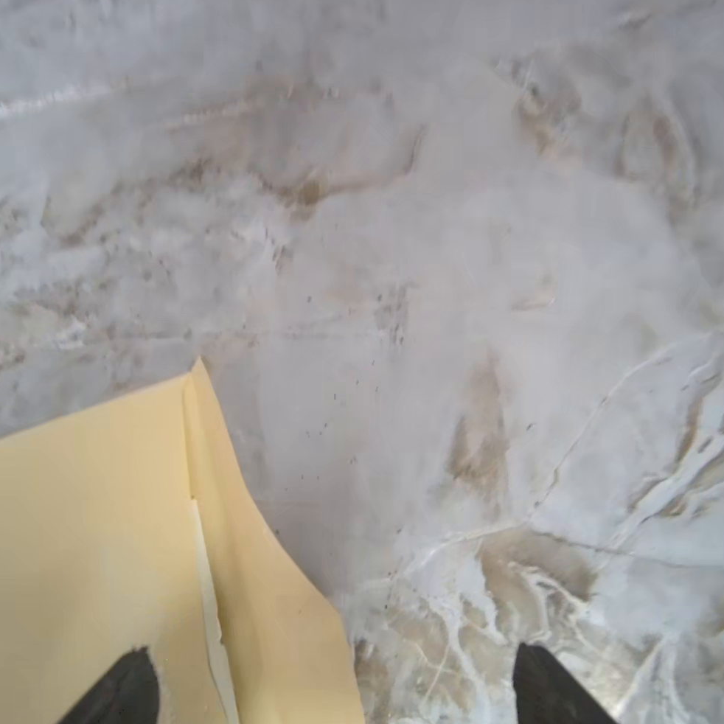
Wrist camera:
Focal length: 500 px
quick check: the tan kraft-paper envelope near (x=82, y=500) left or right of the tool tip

Left.

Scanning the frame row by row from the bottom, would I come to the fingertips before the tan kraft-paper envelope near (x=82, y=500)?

Yes.

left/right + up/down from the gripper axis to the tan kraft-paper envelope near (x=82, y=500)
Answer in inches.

4.0 in to the left; 1.5 in down.

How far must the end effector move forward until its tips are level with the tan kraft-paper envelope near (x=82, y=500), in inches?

4.2 in.

